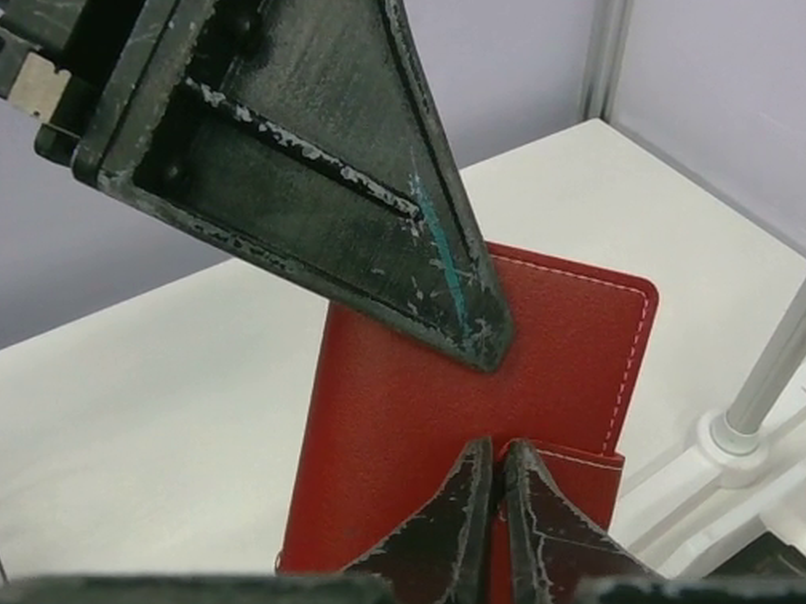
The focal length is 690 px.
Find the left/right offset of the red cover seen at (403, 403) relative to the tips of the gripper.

left: 0.9 in

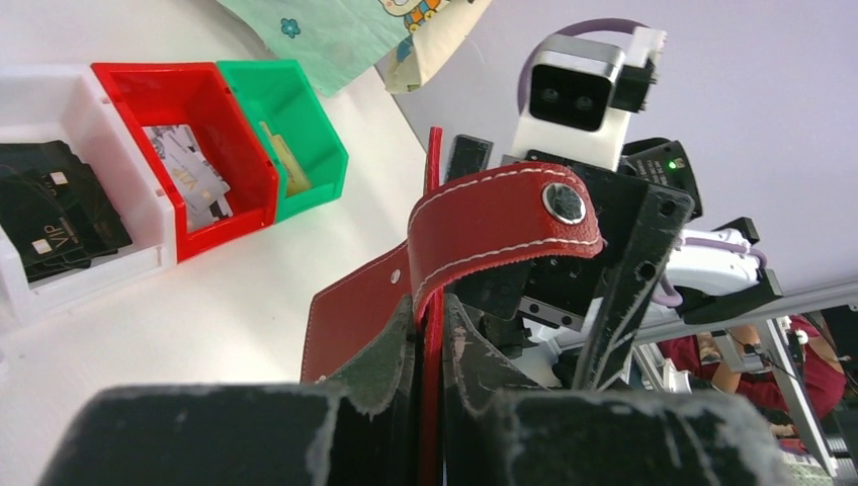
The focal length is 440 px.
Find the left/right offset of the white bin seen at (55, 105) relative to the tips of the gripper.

left: 12.9 in

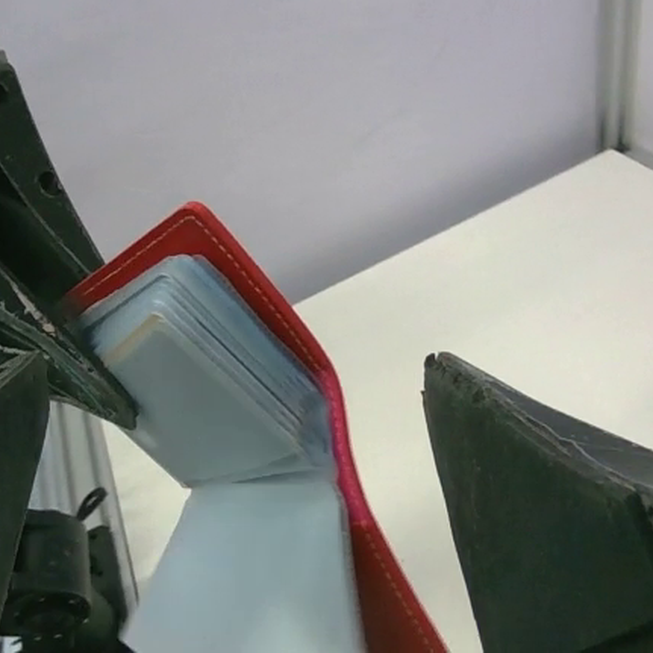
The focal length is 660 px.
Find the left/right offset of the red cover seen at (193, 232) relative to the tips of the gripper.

left: 0.4 in

